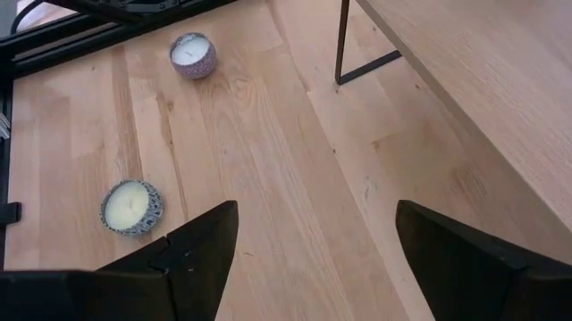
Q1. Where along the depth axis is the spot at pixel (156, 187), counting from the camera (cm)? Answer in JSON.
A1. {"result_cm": 36.0}

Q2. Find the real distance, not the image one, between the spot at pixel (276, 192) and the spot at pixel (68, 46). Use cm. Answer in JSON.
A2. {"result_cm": 41.1}

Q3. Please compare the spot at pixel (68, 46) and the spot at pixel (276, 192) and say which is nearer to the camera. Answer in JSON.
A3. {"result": "spot at pixel (276, 192)"}

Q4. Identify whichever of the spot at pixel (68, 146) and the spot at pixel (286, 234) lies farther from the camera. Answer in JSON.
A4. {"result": "spot at pixel (68, 146)"}

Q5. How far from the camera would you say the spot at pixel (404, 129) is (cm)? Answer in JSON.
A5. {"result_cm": 34.9}

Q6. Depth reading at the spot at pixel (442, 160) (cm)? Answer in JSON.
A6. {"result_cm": 33.0}

